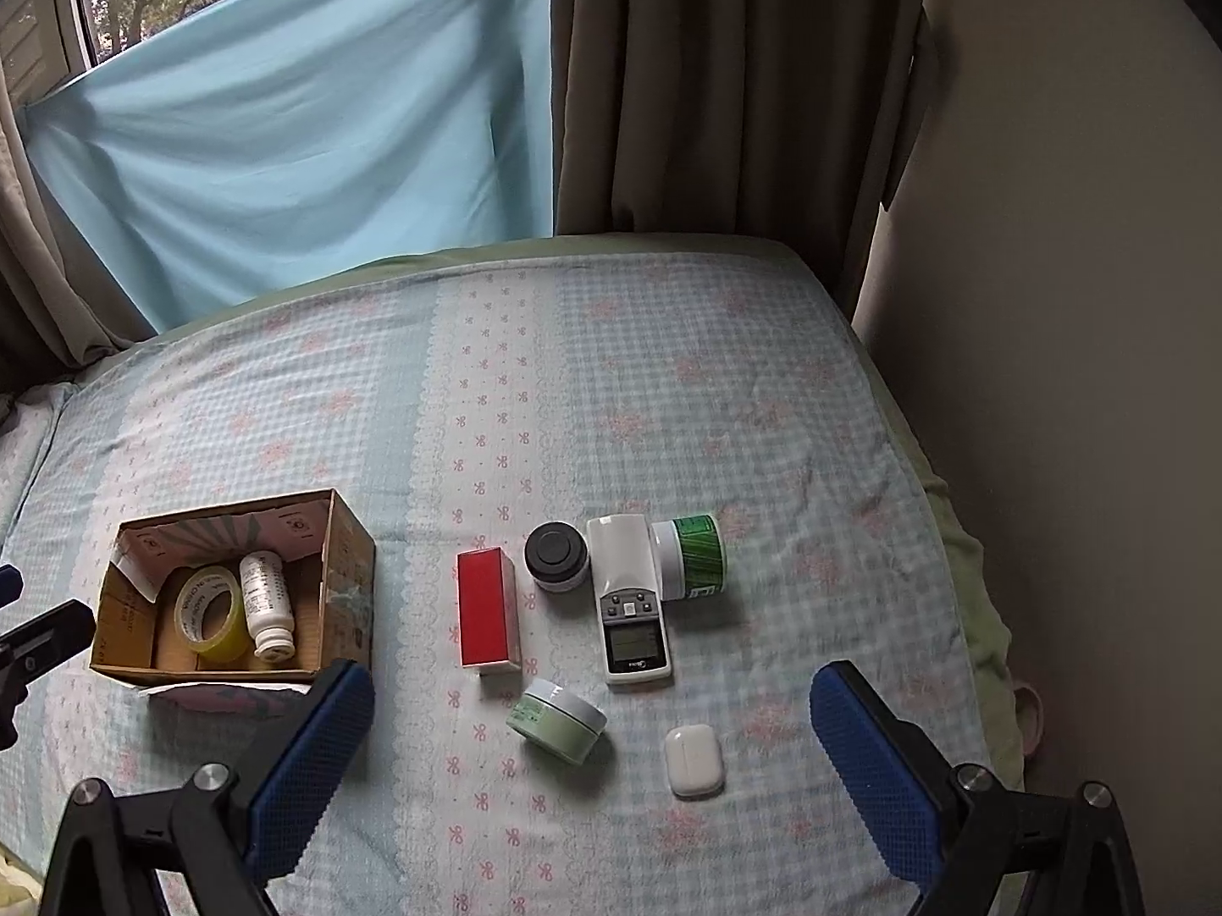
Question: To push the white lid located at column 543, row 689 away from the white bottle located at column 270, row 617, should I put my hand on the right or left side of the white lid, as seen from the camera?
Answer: Left

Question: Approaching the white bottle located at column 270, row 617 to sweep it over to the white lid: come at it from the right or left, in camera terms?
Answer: Left

